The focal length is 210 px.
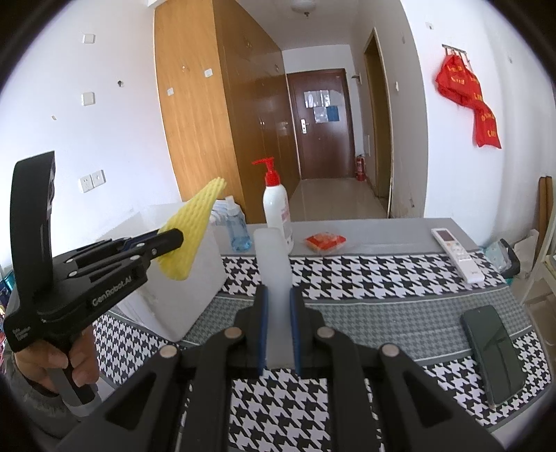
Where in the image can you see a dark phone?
(491, 350)

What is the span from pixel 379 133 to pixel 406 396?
9.326ft

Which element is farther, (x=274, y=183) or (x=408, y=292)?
(x=274, y=183)

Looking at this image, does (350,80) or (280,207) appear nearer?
(280,207)

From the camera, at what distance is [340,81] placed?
284.1cm

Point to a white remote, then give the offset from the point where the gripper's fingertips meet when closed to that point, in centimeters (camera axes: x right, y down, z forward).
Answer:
(456,253), offset (35.1, -0.2, 18.1)

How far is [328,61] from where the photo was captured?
2691 millimetres

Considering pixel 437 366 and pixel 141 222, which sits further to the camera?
pixel 141 222

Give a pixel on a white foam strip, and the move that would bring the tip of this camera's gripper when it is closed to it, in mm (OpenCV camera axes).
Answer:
[272, 264], offset (-5, -17, 14)

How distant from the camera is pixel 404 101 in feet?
3.734

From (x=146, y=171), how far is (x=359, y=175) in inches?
126.86

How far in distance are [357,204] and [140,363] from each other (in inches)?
105.89

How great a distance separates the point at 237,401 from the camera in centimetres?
19.0

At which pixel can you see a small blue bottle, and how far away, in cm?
(237, 229), 47.0 cm

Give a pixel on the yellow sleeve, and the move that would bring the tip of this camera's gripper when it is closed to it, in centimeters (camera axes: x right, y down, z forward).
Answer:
(189, 236), offset (-8.8, -3.7, 6.7)

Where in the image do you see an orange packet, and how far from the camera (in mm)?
[325,241], 429 mm

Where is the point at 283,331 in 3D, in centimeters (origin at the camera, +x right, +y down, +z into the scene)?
(0.3, 5.4, 11.3)

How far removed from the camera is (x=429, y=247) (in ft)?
1.242

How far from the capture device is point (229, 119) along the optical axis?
4.208ft

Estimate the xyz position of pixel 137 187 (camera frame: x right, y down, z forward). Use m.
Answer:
(-0.973, -0.340, 1.211)

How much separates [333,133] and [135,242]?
3848mm

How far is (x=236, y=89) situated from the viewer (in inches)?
52.79

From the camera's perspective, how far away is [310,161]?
3.716 metres
